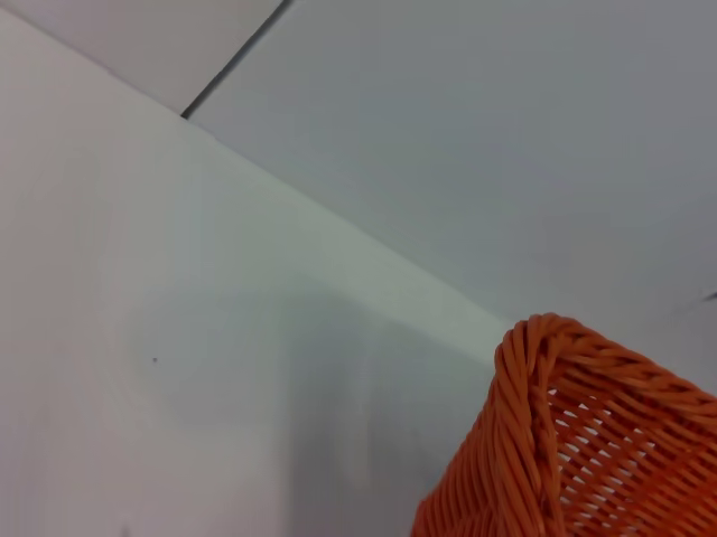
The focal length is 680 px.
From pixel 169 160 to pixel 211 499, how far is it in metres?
0.17

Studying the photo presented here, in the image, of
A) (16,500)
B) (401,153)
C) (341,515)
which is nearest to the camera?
(16,500)

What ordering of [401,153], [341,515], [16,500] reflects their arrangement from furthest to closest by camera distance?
1. [401,153]
2. [341,515]
3. [16,500]

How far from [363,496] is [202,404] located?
3.44 inches

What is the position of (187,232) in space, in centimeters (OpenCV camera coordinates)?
(-7.5, -1.8, 31.4)

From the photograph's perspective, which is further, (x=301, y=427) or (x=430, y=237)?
(x=430, y=237)

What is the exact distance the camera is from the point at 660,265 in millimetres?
461

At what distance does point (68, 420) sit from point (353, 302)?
18.5 cm

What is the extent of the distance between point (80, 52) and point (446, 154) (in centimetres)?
19.7

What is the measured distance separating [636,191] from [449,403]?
16.6 centimetres

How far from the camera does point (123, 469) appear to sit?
0.23m

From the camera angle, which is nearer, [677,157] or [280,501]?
[280,501]

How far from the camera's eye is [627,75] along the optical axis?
33.8cm

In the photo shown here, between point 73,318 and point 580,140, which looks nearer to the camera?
point 73,318

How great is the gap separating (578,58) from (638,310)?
0.24 m

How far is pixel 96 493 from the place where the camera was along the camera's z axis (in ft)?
0.71

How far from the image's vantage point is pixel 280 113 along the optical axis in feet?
1.19

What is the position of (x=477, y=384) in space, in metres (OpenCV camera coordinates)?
(0.080, 0.072, 0.433)

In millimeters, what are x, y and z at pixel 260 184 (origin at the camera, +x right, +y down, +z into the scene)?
(-50, -49, 377)

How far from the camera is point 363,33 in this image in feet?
1.06

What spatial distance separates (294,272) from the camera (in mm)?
356

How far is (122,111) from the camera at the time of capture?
0.33 metres

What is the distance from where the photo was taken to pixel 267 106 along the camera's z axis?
359 millimetres
